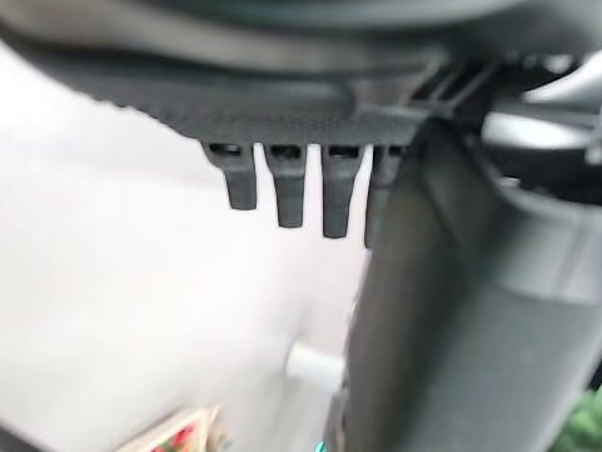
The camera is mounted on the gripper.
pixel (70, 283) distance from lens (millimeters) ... 820
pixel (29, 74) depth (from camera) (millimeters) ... 683
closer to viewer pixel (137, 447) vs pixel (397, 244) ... pixel (397, 244)
